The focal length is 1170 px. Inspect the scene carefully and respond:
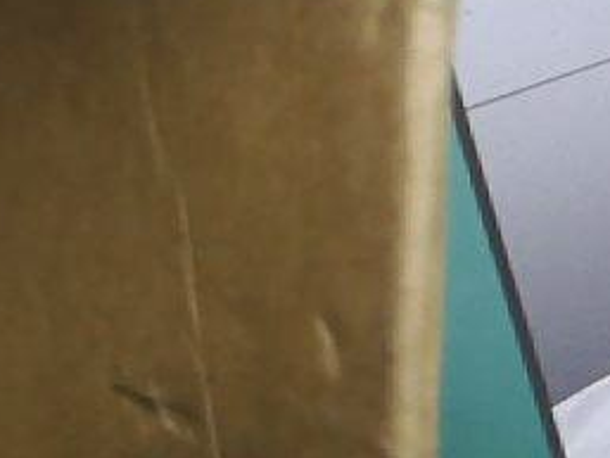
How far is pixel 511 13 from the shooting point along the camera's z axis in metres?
0.856

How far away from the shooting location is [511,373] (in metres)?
0.211

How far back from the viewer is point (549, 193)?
2.788 ft

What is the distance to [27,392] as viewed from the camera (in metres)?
0.151

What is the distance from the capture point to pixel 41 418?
148 millimetres

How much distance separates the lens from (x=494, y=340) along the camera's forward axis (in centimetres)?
21.0

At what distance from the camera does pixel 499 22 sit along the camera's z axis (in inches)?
33.65

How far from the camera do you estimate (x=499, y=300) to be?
210mm
